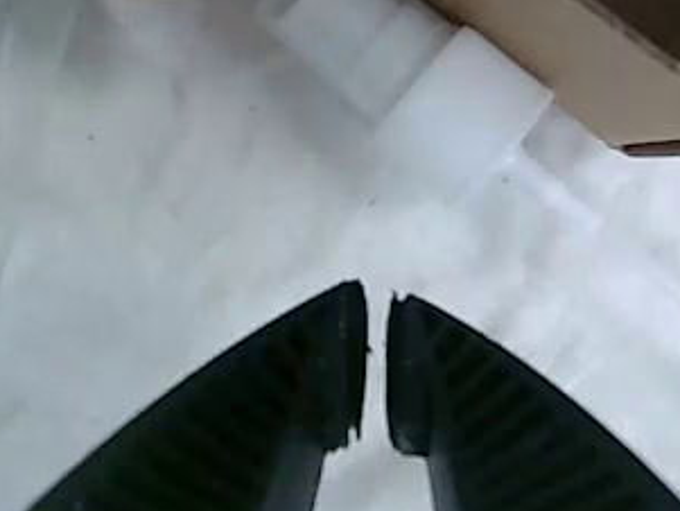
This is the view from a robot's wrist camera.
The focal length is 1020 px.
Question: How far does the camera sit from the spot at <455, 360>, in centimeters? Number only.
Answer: 12.5

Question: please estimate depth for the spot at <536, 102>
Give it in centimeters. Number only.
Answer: 15.8

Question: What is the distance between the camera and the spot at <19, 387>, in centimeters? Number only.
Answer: 16.2

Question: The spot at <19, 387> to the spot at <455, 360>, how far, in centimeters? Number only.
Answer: 7.3

